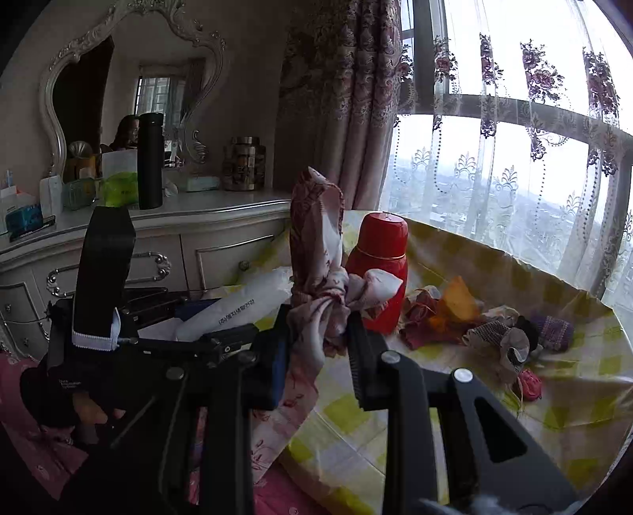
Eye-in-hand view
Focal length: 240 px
Between the spot at (x=432, y=90) and the knotted floral cloth at pixel (x=317, y=277), how far is it, in cm? Don't guess: give "not visible" if it isn't shown.
Answer: Approximately 80.2 centimeters
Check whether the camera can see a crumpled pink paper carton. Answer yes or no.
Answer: No
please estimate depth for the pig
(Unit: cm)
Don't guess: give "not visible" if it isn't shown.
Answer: not visible
